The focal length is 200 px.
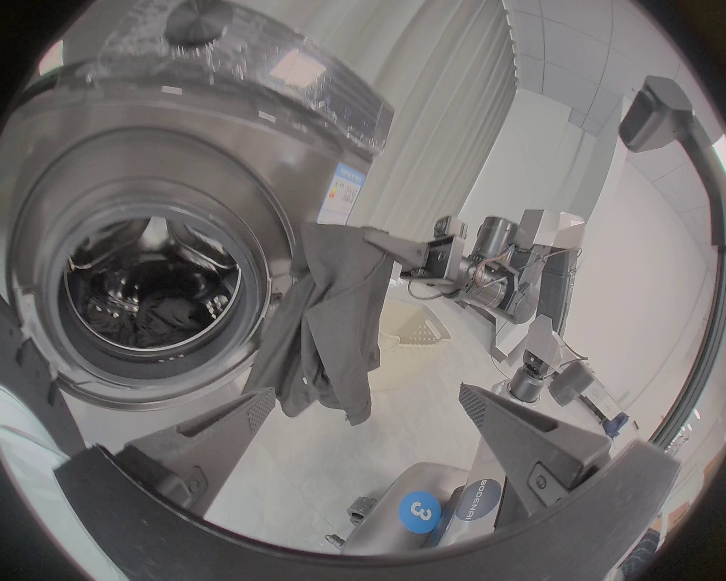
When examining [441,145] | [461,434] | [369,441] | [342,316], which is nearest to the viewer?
[342,316]

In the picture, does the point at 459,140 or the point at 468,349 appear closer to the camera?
the point at 459,140

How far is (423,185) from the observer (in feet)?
3.979

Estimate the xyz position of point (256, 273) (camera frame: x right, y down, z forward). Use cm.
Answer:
(-15.6, -2.5, 27.1)

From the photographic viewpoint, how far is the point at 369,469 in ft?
1.650

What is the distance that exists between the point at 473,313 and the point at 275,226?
103.41 inches

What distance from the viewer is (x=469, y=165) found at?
152.3cm

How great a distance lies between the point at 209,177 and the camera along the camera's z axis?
0.154 m

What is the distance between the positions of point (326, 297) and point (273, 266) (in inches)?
5.65

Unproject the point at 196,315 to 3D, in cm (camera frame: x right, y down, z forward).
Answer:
(-34.1, 5.2, 32.7)

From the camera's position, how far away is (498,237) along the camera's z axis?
226 mm

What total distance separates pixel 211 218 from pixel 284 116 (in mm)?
137

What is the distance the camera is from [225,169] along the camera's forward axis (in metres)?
0.159

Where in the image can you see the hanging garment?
(324, 325)

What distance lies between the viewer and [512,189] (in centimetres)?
169.1

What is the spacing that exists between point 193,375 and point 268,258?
0.884ft

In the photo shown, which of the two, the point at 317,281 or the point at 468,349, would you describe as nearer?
the point at 317,281

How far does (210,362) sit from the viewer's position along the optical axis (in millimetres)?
297
